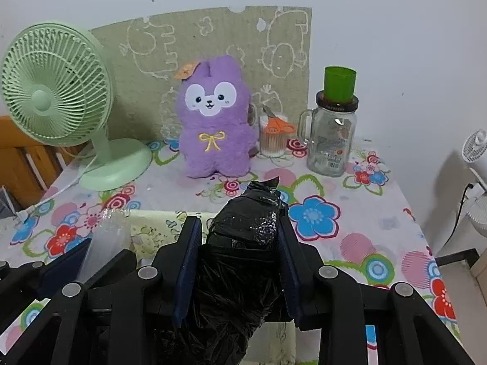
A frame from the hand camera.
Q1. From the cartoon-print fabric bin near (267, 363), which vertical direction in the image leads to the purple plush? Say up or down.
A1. up

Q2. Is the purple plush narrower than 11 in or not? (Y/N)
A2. Y

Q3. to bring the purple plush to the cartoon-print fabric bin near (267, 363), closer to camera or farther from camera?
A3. closer

